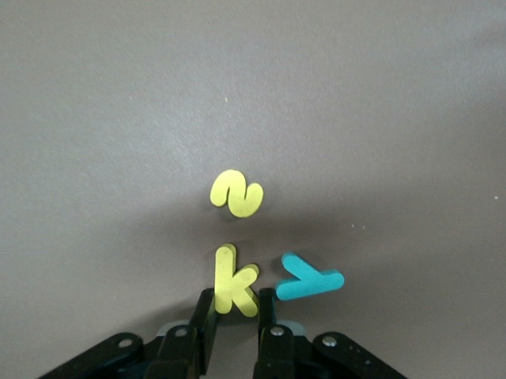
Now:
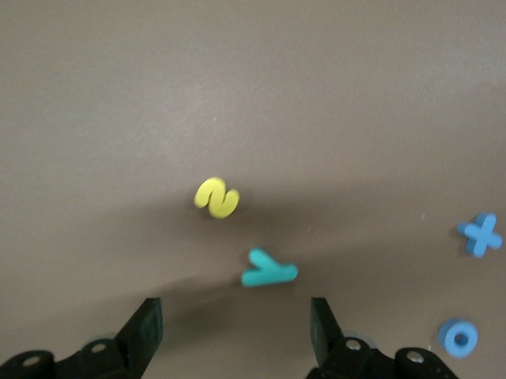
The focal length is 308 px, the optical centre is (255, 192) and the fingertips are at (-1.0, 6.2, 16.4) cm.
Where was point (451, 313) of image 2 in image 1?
out of view
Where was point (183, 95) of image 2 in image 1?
[186, 76]
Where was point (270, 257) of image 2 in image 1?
[308, 264]
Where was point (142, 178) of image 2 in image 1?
[146, 178]
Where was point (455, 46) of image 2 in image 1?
out of view
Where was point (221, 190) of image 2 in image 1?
[241, 184]
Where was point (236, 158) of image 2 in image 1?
[254, 144]
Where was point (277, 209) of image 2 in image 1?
[311, 203]
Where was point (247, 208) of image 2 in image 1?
[274, 204]
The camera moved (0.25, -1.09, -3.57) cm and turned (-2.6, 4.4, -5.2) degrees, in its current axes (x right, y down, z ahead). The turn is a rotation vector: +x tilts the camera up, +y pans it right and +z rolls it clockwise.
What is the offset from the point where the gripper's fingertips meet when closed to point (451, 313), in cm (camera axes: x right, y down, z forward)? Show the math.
Same point in image 1: out of view, so can't triangulate
Depth by eye ~ 22.0 cm
Right of the camera ~ 14.2 cm
Down from the camera ~ 8.7 cm
From the fingertips = (right, down, depth) - fingertips = (14.2, 8.7, 22.0) - (-1.0, 6.2, 16.4) = (15.2, 2.5, 5.6) cm
If I closed now, would that point be between the fingertips? no
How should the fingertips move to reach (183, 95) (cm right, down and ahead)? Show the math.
Same point in image 1: (186, 76)
Lens distortion: small
Corrected for the turn = (186, 76) rotated by (2.6, -4.4, 5.2) degrees = (171, 50)
Parallax in y = 50 - 95 = -45 px
Pixels from centre = 50 - 192 = -142 px
Depth = (focal length * move down - pixels from centre * move ahead) / parallax = (308 * (-1.09) - (-142) * (-3.57)) / (-45) = (-335.72 - 506.94) / (-45) = -842.66 / (-45) = 18.7 cm
Right of the camera = (x - centre x) * depth / focal length = (183 - 255) * 18.7 / 308 = -4.4 cm
Down from the camera = (y - centre y) * depth / focal length = (95 - 192) * 18.7 / 308 = -5.9 cm
From the fingertips = (right, down, depth) - fingertips = (-4.4, -5.9, 18.7) - (-1.0, 6.2, 16.4) = (-3.4, -12.1, 2.3) cm
If I closed now, would that point be between the fingertips? no
